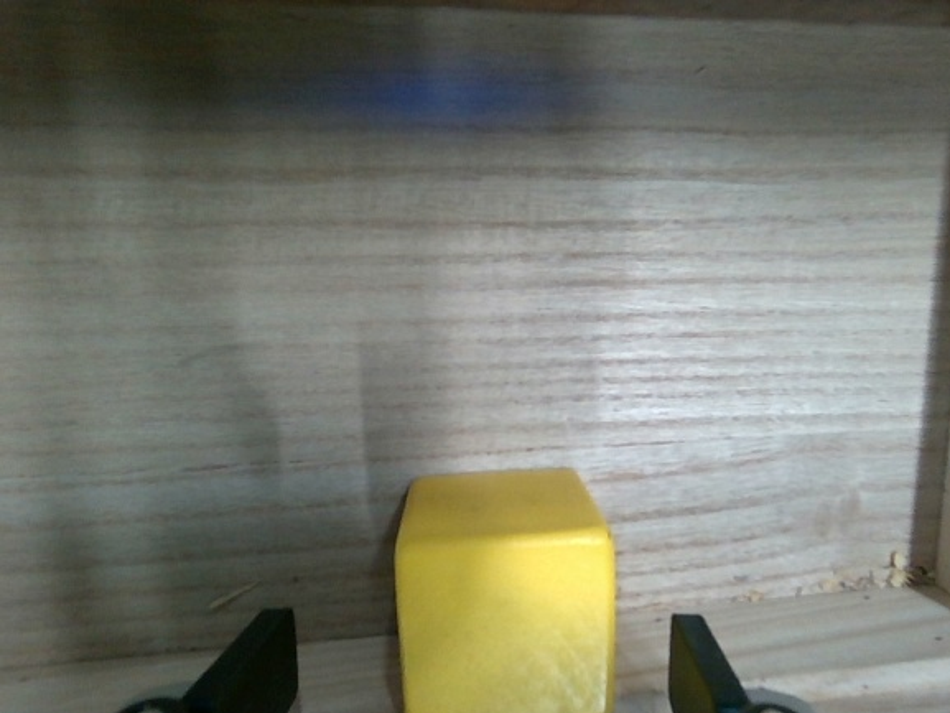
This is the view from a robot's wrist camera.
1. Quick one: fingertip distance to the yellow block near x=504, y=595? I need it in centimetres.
Distance is 2.5 centimetres.
